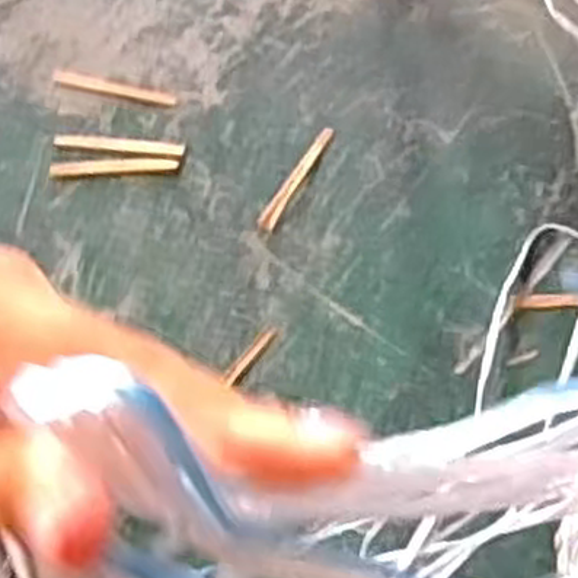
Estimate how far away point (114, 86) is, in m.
0.934
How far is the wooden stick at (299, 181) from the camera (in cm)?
92.0
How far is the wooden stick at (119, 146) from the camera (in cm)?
92.6
